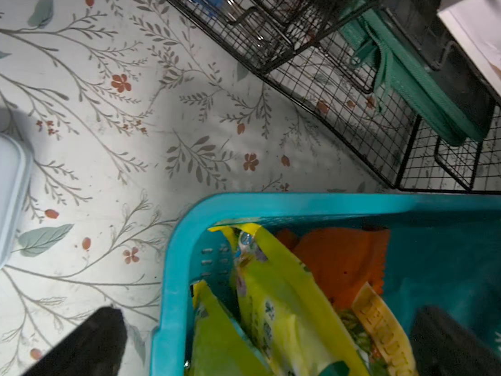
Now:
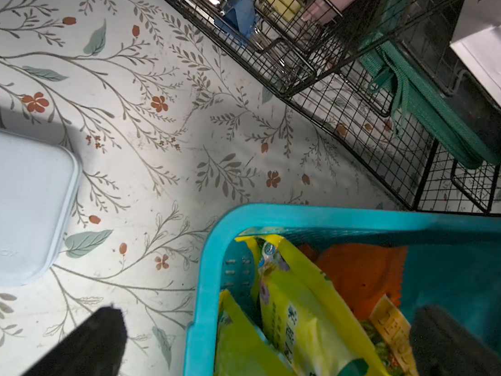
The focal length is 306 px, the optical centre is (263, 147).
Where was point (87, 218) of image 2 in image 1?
[43, 212]
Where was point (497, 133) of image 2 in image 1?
[481, 108]
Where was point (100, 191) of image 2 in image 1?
[56, 183]
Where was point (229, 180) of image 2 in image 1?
[202, 165]
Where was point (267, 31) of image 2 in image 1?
[241, 0]
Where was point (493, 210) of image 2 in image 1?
[475, 187]
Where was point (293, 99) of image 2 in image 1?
[271, 75]
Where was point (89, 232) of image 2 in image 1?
[46, 228]
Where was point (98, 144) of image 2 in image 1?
[51, 130]
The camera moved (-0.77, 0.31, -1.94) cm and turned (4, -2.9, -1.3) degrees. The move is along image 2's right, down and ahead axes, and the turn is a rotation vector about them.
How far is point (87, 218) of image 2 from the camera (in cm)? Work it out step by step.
Same point in image 1: (43, 212)
Lens distortion: small
Without the rotation = (43, 212) rotated by (-4, 2.9, 1.3) degrees = (61, 227)
Shift in x = 61 - 87 = -26 px
Pixels from centre = 61 - 263 = -202 px
Depth = (focal length * move right - pixels from centre * move ahead) / shift = (306 * (-0.77) - (-202) * (-1.94)) / (-26) = (-235.62 - 391.88) / (-26) = -627.5 / (-26) = 24.1 cm
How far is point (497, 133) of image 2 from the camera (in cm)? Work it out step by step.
Same point in image 1: (481, 108)
Lens distortion: small
Without the rotation = (481, 108) rotated by (-4, 2.9, 1.3) degrees = (504, 134)
Shift in x = 504 - 497 = 7 px, too small to triangulate
Depth by eye ~ 29.1 cm
